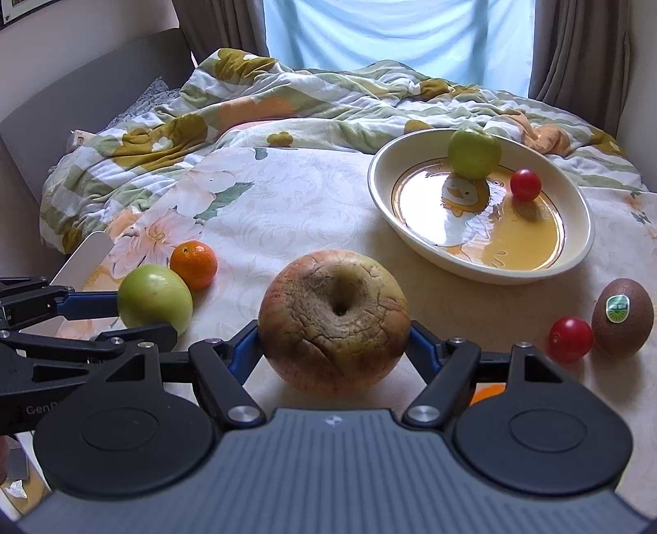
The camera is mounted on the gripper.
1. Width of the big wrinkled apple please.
around 5.8 centimetres
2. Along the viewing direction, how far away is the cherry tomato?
around 22.5 centimetres
